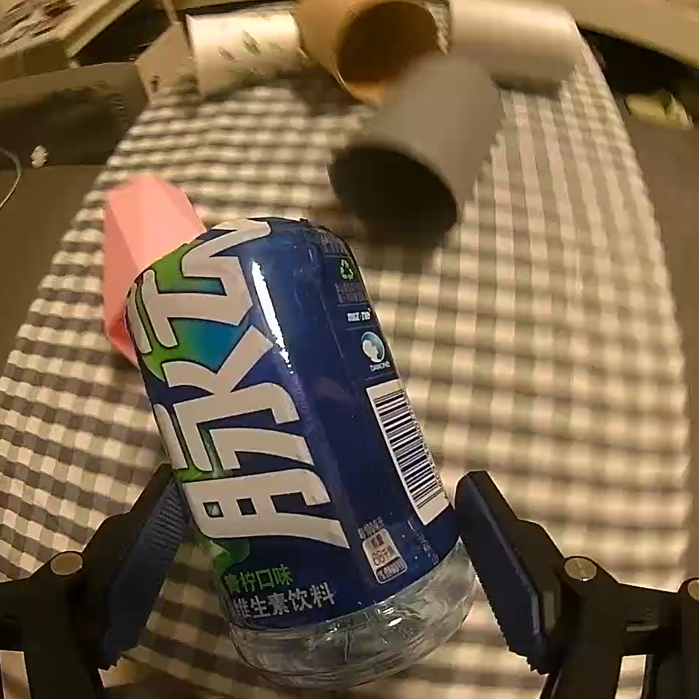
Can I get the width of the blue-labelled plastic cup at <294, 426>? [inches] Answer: 2 inches
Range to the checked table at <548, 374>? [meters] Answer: 0.20 meters
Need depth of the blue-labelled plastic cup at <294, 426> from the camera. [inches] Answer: 4 inches
